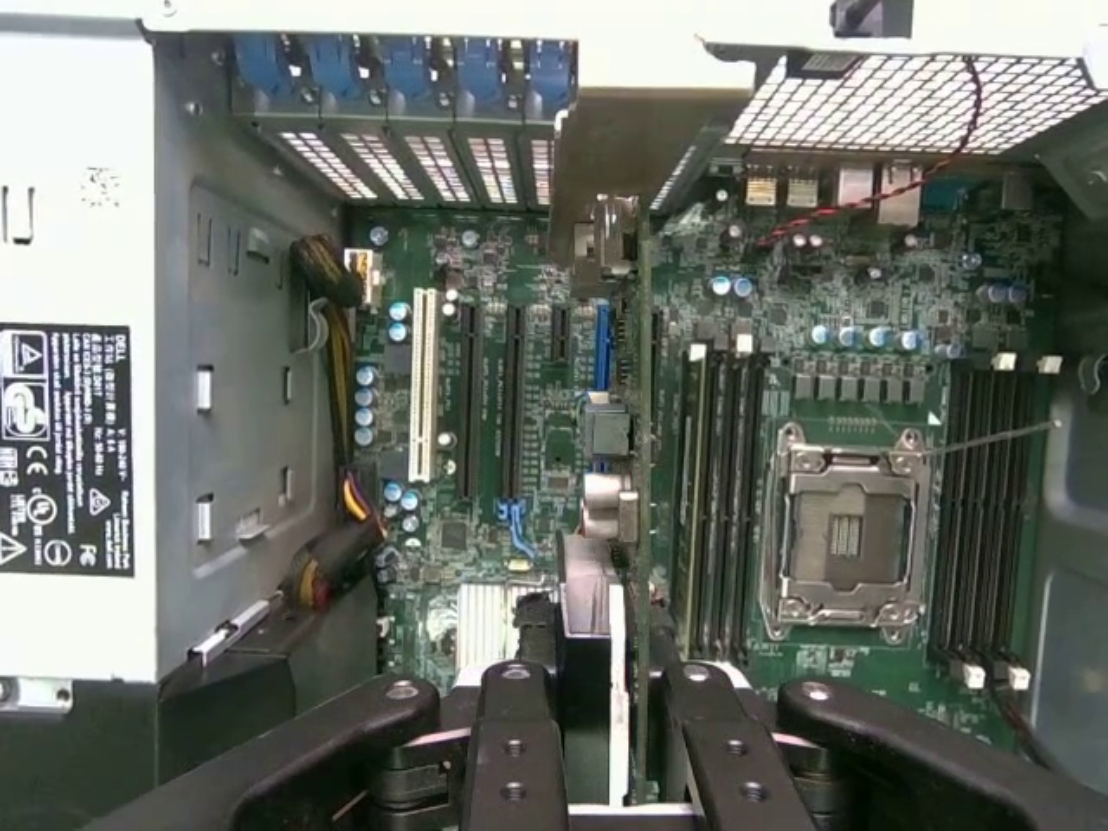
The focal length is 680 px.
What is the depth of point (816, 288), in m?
0.31
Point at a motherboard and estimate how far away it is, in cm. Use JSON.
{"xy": [520, 452], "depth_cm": 31.5}
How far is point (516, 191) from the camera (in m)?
0.28
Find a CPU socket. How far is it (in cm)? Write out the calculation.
Location: (842, 518)
Edges: (841, 625), (850, 447)
Apparent size = sqrt((850 - 841)^2 + (625 - 447)^2) = 178 px
Physical size ≈ 8.3 cm
Distance = focal length * physical size / apparent size = 680 * 8.3 / 178 = 31.7 cm
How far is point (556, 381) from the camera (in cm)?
31.4
